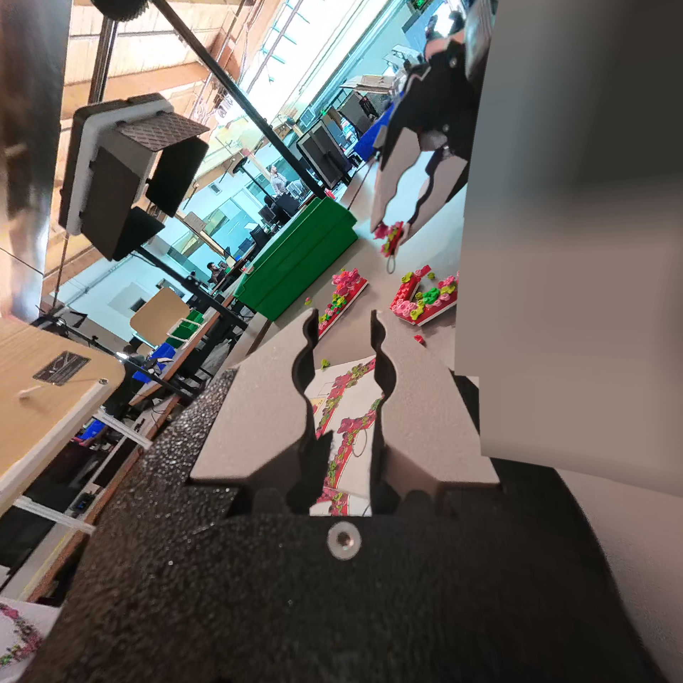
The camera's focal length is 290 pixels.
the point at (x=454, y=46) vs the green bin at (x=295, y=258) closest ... the point at (x=454, y=46)
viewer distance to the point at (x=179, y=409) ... 205.4cm
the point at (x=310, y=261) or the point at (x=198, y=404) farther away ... the point at (x=310, y=261)
